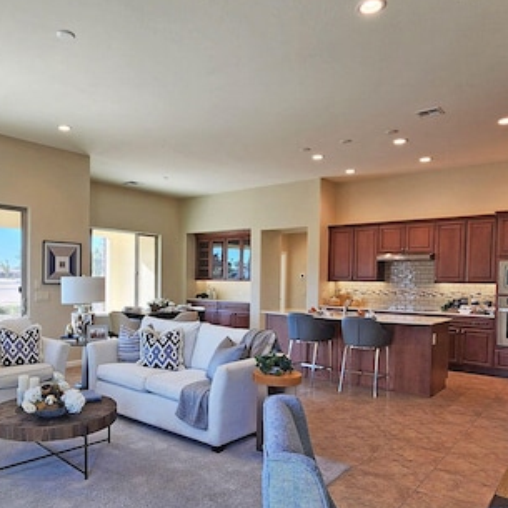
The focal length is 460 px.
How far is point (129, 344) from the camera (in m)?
4.715
